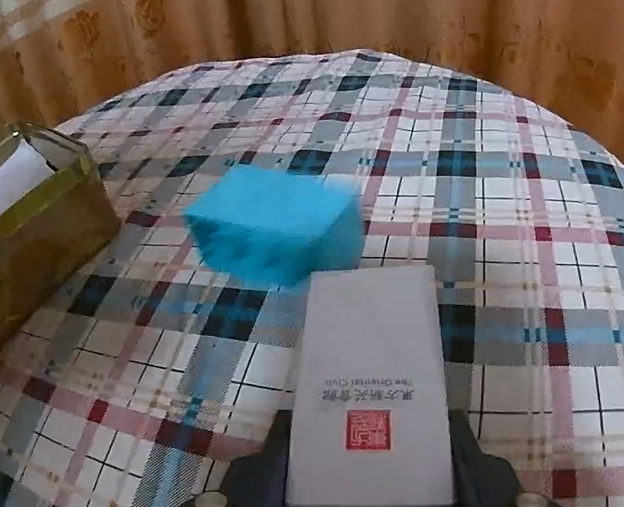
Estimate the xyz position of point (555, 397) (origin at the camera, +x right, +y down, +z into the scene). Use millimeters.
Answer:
(75, 43, 110)

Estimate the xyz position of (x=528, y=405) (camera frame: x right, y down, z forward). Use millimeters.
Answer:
(66, 46, 111)

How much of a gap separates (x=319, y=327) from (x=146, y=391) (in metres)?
0.07

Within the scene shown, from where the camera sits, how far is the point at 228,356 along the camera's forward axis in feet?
0.49

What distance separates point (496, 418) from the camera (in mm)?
111

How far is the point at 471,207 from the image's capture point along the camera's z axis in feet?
0.60

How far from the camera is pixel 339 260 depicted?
0.513 ft

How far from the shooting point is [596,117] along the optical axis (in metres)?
0.49

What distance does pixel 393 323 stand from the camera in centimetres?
11.7

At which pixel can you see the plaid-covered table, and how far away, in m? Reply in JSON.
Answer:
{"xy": [569, 266], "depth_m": 0.146}

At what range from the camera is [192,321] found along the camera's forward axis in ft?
0.54

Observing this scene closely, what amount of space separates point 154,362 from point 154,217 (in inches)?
3.85

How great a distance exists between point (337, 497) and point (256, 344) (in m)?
0.08

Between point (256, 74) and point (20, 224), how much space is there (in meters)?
0.24

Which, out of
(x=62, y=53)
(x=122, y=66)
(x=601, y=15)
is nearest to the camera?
(x=601, y=15)

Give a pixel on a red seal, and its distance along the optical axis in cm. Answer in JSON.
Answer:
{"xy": [369, 430], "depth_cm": 9.5}

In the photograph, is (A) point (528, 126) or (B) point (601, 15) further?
(B) point (601, 15)

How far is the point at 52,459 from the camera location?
0.13 m

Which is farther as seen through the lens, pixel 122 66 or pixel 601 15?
pixel 122 66
